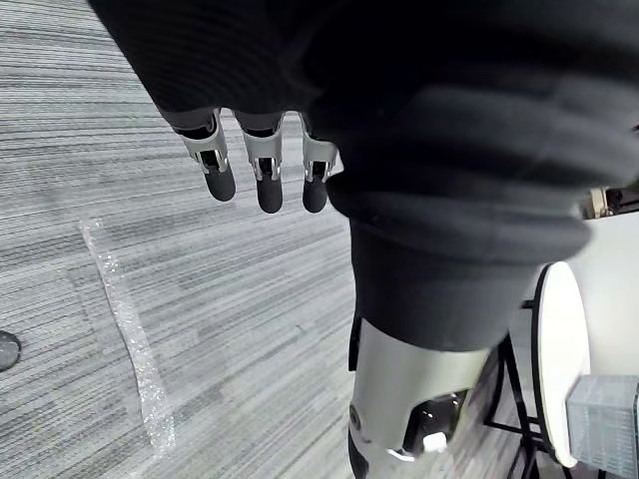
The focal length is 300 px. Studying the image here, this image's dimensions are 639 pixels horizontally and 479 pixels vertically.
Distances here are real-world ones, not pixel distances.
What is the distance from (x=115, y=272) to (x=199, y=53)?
0.618 m

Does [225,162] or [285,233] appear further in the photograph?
[285,233]

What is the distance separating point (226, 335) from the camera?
675mm

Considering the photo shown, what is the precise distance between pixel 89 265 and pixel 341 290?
2.069ft

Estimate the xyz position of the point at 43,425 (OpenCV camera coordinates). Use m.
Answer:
(-0.448, 0.278, 0.468)

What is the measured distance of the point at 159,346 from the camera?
586 millimetres

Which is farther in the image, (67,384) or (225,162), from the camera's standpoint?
(67,384)

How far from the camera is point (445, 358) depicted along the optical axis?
71 millimetres

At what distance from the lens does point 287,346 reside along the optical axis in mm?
782

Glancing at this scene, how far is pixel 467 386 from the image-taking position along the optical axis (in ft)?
0.259

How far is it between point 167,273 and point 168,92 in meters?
0.613

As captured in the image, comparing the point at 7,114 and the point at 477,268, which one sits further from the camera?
the point at 7,114

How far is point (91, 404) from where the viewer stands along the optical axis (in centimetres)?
51.0

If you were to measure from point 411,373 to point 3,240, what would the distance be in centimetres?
65.6

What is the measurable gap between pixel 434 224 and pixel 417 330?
1.09 inches

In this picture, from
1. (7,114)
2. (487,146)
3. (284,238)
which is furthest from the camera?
(284,238)

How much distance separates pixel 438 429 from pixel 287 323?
28.96 inches

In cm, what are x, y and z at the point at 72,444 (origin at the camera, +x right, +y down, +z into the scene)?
(-41.8, 32.0, 48.7)

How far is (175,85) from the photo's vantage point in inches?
2.80

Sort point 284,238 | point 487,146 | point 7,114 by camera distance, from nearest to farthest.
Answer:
point 487,146 < point 7,114 < point 284,238

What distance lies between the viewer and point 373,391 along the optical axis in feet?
0.270

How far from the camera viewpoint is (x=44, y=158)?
1.674 ft

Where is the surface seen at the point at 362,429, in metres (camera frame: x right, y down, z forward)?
(0.010, 0.054, 0.091)
